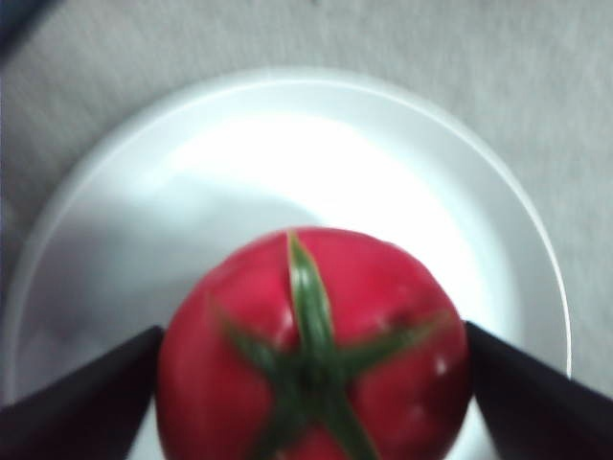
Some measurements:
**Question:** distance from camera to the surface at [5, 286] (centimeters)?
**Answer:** 14.4

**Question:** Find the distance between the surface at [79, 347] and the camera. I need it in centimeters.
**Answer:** 13.9

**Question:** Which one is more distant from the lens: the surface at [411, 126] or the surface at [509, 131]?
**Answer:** surface at [509, 131]

